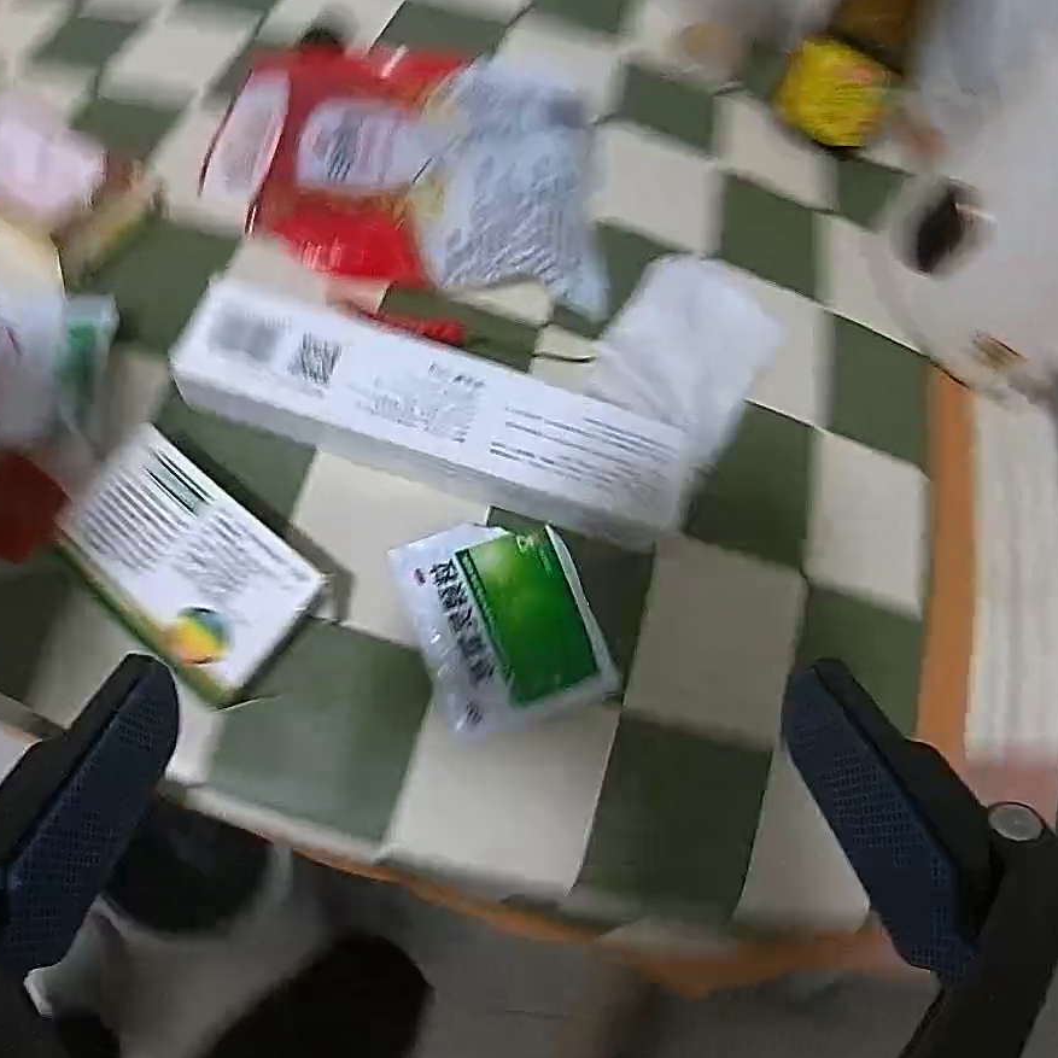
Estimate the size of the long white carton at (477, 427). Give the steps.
Actual span ≈ 22.0 cm
Opposite edges: (184, 333), (683, 494)
Apparent span = sqrt((683 - 184)^2 + (494 - 333)^2) = 524 px
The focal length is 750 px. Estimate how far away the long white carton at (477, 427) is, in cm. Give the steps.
Distance = focal length * actual span / apparent span = 750 * 22.0 / 524 = 31.5 cm
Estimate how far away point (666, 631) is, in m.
0.303
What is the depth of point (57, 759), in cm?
8.1
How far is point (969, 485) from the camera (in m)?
0.354
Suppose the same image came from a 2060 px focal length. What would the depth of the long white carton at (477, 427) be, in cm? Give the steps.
Distance = focal length * actual span / apparent span = 2060 * 22.0 / 524 = 86.5 cm
